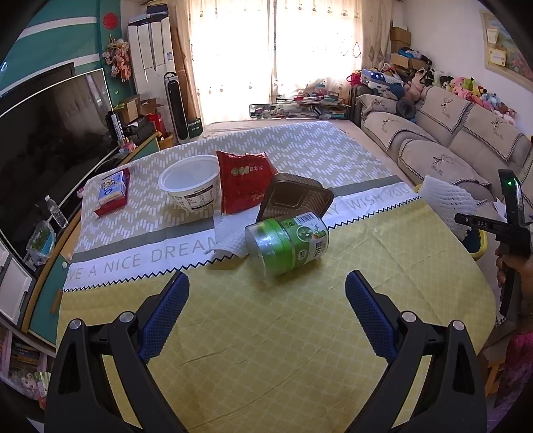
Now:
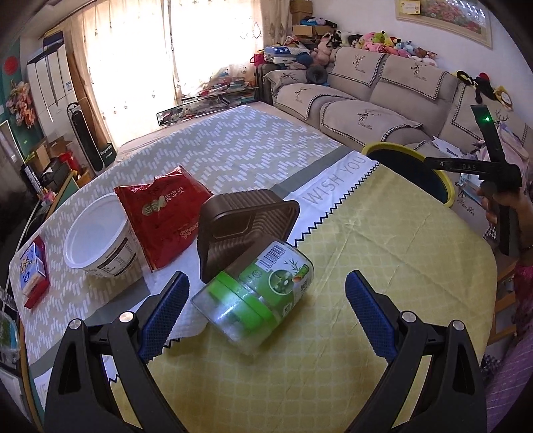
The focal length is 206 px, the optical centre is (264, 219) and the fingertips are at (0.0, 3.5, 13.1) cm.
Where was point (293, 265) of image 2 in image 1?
[316, 228]
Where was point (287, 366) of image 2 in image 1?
[286, 302]
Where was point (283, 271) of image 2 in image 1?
[308, 228]
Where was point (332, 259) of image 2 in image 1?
[349, 248]
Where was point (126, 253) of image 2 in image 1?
[208, 195]
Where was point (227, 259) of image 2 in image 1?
[277, 216]
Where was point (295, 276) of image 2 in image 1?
[314, 234]
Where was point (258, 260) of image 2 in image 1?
[295, 218]
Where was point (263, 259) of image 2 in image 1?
[299, 218]
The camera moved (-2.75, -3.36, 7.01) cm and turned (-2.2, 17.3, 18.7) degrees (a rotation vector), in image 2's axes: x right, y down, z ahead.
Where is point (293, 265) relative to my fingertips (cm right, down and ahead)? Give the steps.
Match in image 1: (316, 228)
Lens distortion: small
Corrected for the turn = (316, 228) rotated by (2.2, -17.3, -18.7) degrees = (253, 213)
Shift in y = 213 - 265 = -52 px
Pixels from centre = 213 - 219 = -6 px
Depth = (focal length * move down - pixels from centre * move ahead) / shift = (206 * (-3.36) - (-6) * 7.01) / (-52) = (-692.16 - (-42.06)) / (-52) = -650.1 / (-52) = 12.5 cm
Right of the camera = (x - centre x) * depth / focal length = (293 - 264) * 12.5 / 206 = 1.8 cm
Down from the camera = (y - centre y) * depth / focal length = (265 - 219) * 12.5 / 206 = 2.8 cm
From the fingertips = (right, down, depth) - fingertips = (1.8, 2.8, 12.5) - (0.0, 3.5, 13.1) = (1.8, -0.7, -0.6) cm
Between the fingers? yes
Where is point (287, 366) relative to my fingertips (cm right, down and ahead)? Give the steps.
Match in image 1: (286, 302)
Lens distortion: too large to triangulate
Depth by eye: about 11.7 cm
Right of the camera: about 1.6 cm
Down from the camera: about 10.3 cm
From the fingertips = (right, down, depth) - fingertips = (1.6, 10.3, 11.7) - (0.0, 3.5, 13.1) = (1.6, 6.8, -1.4) cm
Between the fingers? no
